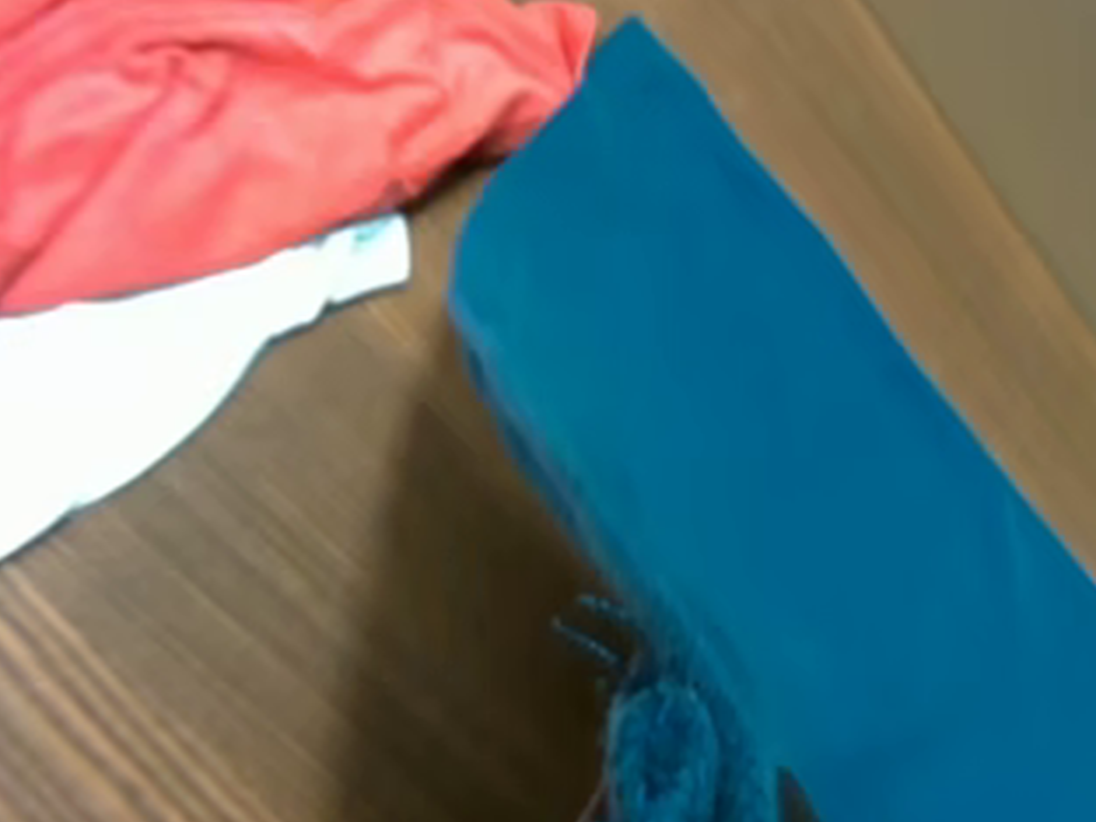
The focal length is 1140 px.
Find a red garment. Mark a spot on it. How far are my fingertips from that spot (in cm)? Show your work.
Where the fingertips would meet: pixel (697, 820), depth ~ 9.5 cm
Red garment: pixel (96, 159), depth ~ 30.3 cm
Ahead = object depth - fingertip depth = 30.3 - 9.5 = 20.8 cm
Right of the fingertips ~ -16.3 cm
Down from the fingertips ~ -10.3 cm
Straight-line distance = sqrt(ahead**2 + right**2 + down**2) = sqrt(20.8**2 + (-16.3)**2 + (-10.3)**2) = 28.4 cm
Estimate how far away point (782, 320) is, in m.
0.480
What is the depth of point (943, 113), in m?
0.631
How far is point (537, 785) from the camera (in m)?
0.343
